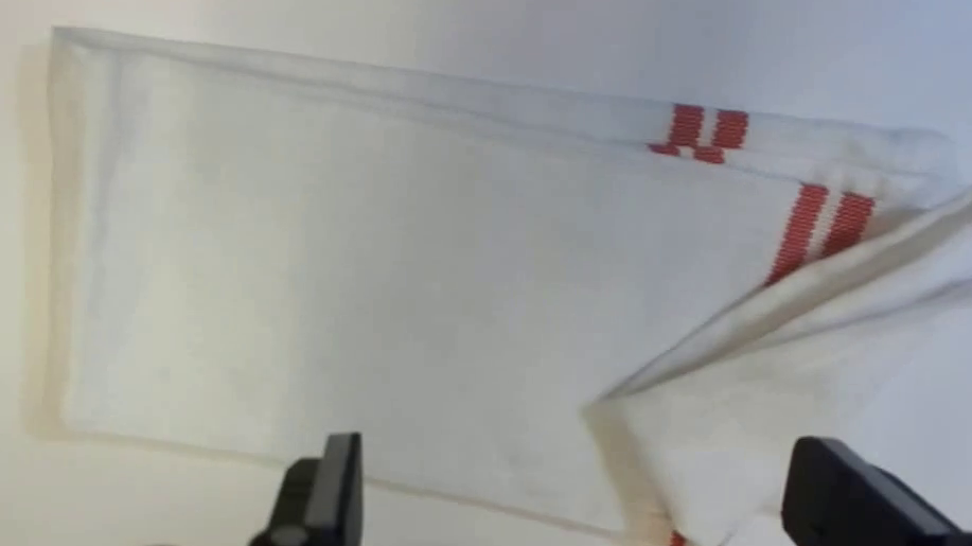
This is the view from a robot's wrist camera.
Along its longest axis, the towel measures 33 cm.
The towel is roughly 16 cm across.
